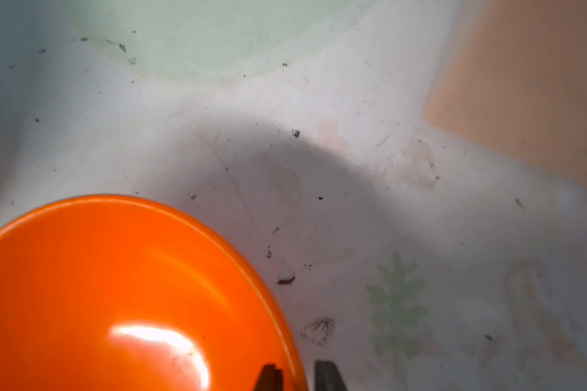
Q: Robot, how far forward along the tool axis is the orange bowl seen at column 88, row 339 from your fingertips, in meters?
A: 0.019
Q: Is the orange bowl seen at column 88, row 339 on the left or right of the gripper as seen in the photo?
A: left
